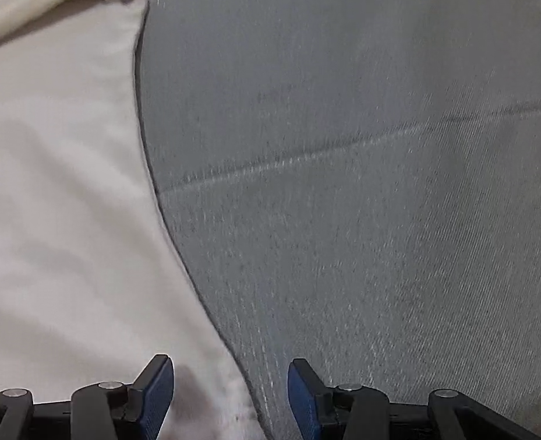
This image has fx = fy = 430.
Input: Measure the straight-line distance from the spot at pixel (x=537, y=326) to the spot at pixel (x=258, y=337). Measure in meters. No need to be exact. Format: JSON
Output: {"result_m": 0.13}
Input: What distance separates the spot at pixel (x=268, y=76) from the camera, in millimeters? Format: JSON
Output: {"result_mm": 253}
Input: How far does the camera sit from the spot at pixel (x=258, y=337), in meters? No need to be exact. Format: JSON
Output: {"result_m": 0.18}
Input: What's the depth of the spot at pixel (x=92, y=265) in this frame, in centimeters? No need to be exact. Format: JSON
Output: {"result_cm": 20}
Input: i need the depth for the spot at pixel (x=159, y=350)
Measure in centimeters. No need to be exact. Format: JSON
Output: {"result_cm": 18}
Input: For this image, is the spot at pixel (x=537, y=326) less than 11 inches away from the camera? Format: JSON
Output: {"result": true}
